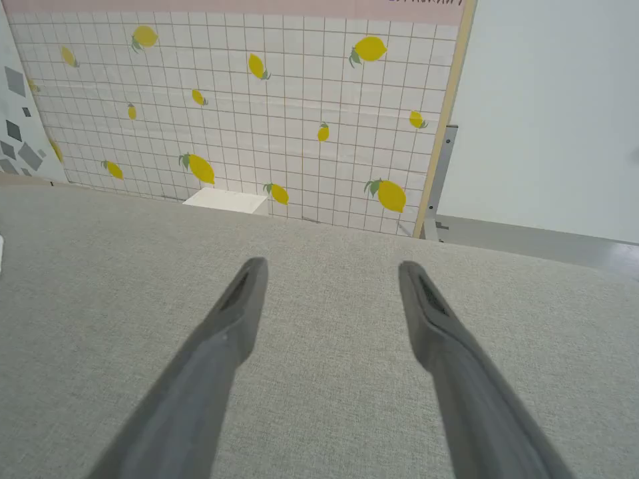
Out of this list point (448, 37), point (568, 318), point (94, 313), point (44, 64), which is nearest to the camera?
point (94, 313)

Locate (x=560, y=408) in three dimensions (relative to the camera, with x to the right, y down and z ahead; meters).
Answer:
(0.189, 0.133, 0.251)

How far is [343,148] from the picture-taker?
2.912ft

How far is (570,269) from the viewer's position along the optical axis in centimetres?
41.8

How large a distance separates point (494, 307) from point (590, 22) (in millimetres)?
885

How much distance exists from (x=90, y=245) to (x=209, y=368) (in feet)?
1.28

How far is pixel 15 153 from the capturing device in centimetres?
119.4

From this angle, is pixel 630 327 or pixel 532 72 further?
pixel 532 72

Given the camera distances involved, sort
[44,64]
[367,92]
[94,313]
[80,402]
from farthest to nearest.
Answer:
[44,64]
[367,92]
[94,313]
[80,402]

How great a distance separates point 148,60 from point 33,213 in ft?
2.06

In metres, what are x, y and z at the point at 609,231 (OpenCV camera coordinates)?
(0.914, -0.024, 1.010)

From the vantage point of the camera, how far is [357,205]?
0.96 m

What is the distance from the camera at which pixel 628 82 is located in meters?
0.81

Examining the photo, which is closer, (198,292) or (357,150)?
(198,292)

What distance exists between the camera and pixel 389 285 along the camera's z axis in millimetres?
355

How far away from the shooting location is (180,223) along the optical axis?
44.5 cm

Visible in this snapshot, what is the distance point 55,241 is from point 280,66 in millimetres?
648

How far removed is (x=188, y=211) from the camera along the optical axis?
0.47 metres

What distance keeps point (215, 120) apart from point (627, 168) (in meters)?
1.19

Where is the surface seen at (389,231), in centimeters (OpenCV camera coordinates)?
(20.8, -2.3, 96.6)

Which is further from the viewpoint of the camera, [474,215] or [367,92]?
[474,215]

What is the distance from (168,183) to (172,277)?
865 mm

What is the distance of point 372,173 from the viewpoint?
2.963 ft
